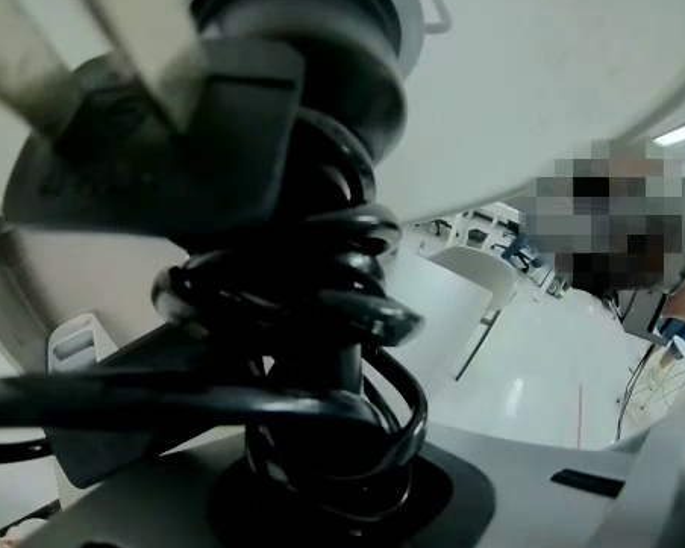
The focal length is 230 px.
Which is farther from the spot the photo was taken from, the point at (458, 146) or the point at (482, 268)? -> the point at (482, 268)
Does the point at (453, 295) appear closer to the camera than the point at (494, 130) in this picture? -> no
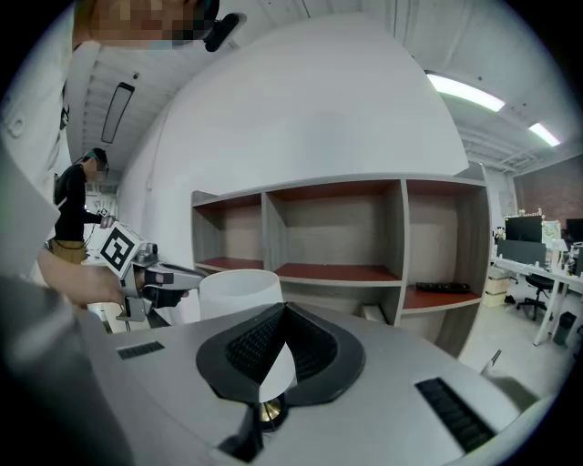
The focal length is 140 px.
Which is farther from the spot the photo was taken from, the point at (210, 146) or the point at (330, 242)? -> the point at (210, 146)
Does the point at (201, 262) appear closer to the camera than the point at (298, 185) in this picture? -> no
